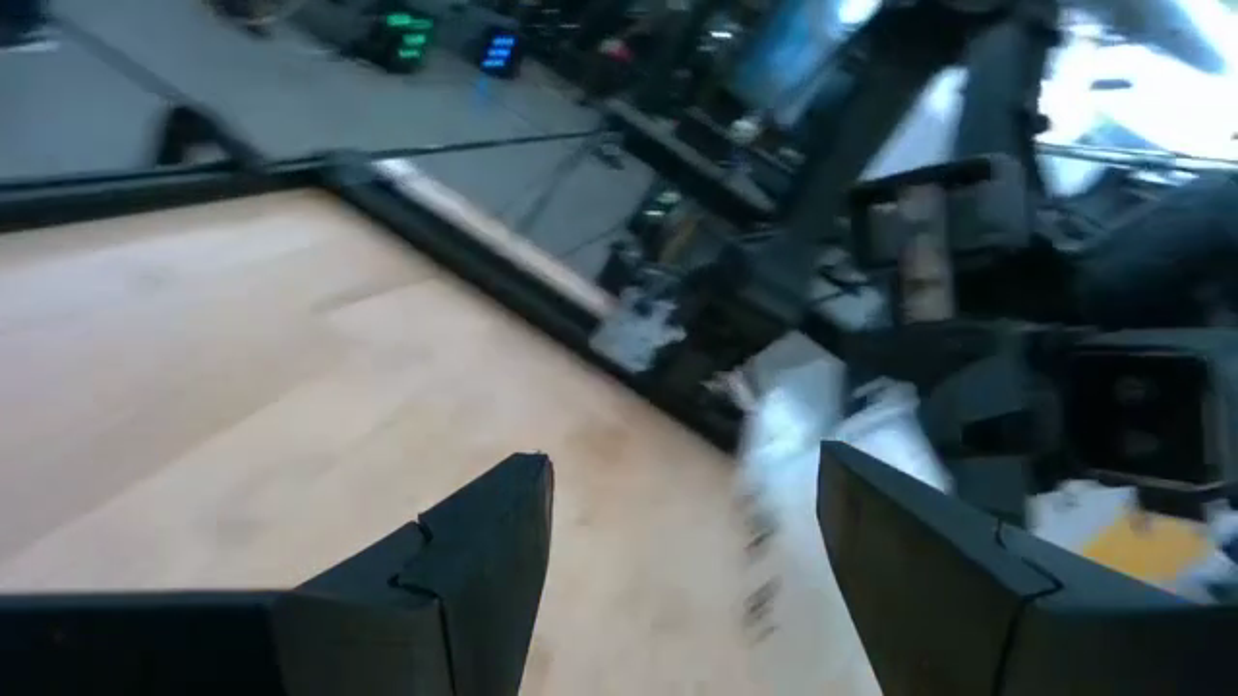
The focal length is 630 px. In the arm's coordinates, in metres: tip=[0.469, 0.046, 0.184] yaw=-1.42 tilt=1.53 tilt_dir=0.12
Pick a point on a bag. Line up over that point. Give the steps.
Bag: pixel (813, 418)
Going straight down, the gripper lands: below the picture
Gap right in the picture: about 0.064 m
Gap up in the picture: about 0.085 m
Picture right, in the arm's axes = (cos(yaw), sin(yaw)) = (cos(-1.42), sin(-1.42)) = (0.150, -0.989)
Picture up, in the arm's axes = (-sin(yaw), cos(yaw)) = (0.989, 0.150)
Move = gap right * picture right + gap up * picture up = 0.064 * (0.150, -0.989) + 0.085 * (0.989, 0.150) = (0.094, -0.051) m
New position = tip + move = (0.469, 0.046) + (0.094, -0.051) = (0.563, -0.005) m
Distance to move = sqrt(0.094^2 + (-0.051)^2) = 0.107 m
Already lined up (within 0.02 m)? 0.107 >= 0.02, so no
